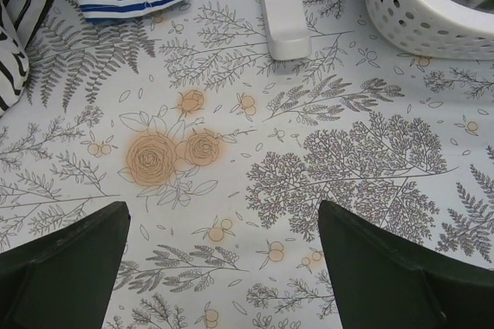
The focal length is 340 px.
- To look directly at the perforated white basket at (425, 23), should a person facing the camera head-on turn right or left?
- Left.
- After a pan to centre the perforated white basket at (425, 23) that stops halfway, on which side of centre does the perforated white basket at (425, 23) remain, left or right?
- Right.
